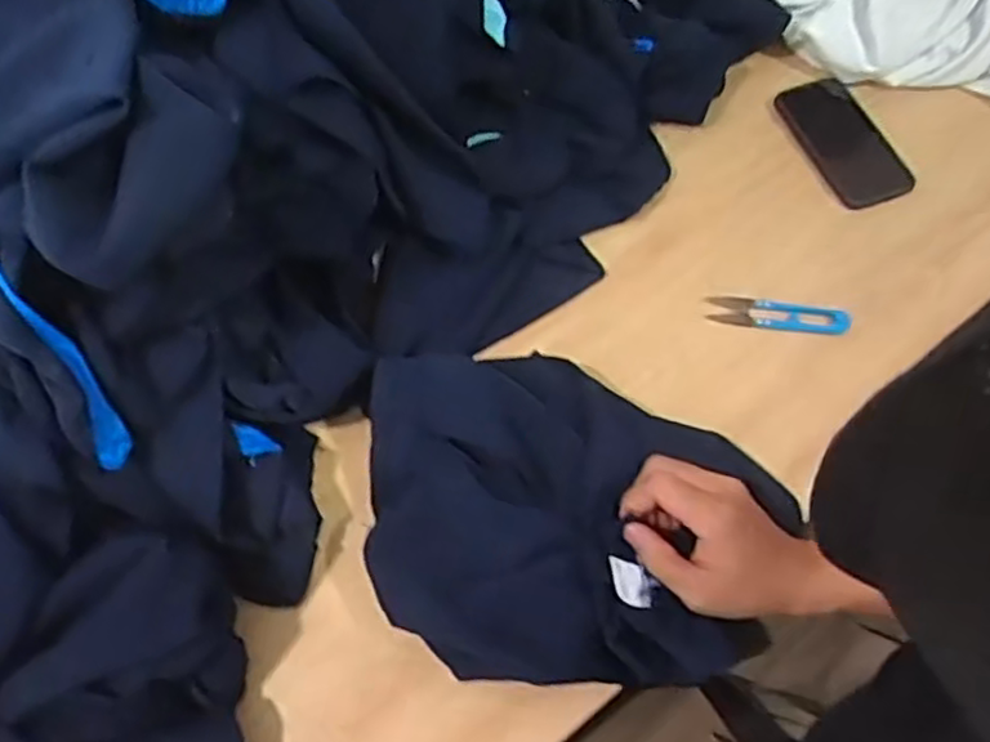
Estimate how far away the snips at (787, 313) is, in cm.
70.9
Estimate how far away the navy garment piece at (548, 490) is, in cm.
59.7
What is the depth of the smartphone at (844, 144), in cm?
79.1
